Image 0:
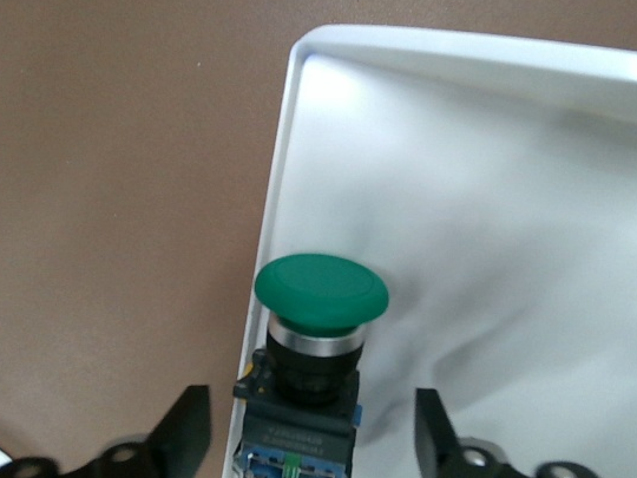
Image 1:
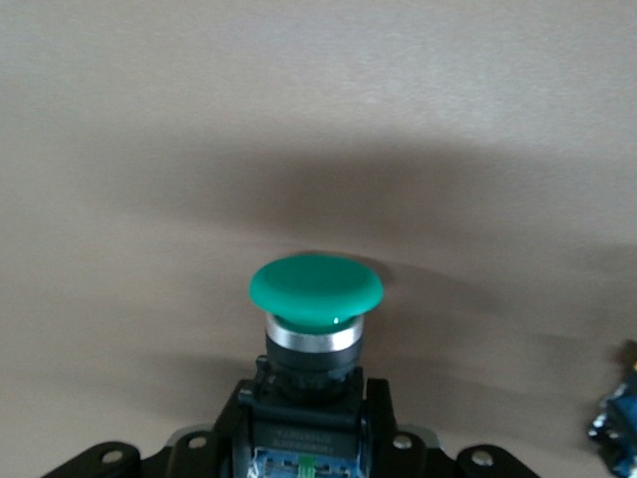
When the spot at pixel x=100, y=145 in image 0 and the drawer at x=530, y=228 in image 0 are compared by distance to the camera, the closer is the drawer at x=530, y=228 in image 0.
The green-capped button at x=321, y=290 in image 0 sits 4.9 inches from the camera.
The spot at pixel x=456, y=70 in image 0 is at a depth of 4.3 inches.
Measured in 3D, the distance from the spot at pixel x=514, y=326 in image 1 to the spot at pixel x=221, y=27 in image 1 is 5.5 inches.
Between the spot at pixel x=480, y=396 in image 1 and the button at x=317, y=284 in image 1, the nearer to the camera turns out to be the button at x=317, y=284 in image 1.
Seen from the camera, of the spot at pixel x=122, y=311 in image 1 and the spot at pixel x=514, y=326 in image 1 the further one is the spot at pixel x=122, y=311 in image 1.
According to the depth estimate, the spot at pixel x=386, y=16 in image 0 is 7.9 inches from the camera.
